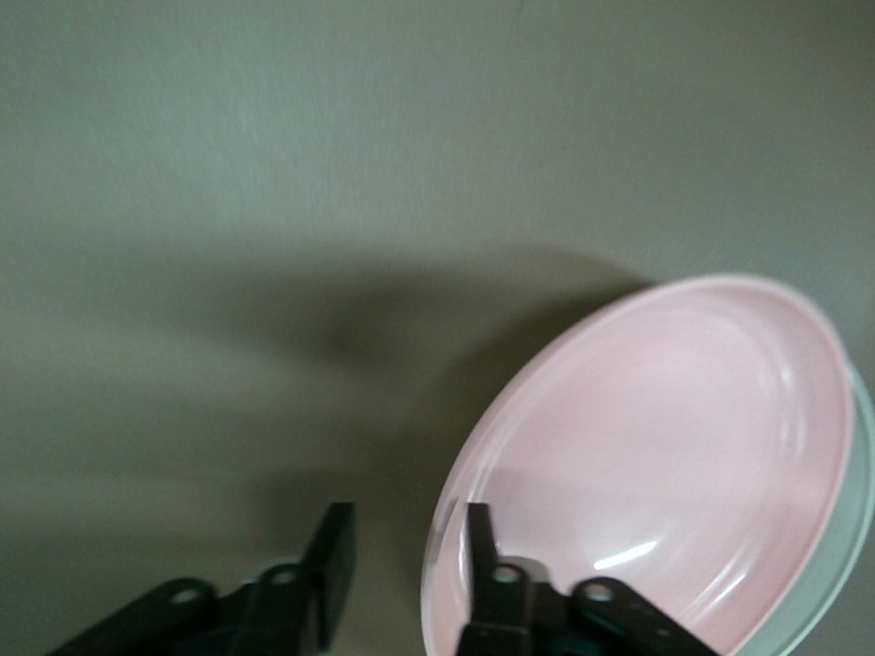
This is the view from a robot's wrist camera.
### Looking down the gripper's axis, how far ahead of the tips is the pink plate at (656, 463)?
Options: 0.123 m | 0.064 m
0.064 m

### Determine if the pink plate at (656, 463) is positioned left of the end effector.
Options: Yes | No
No

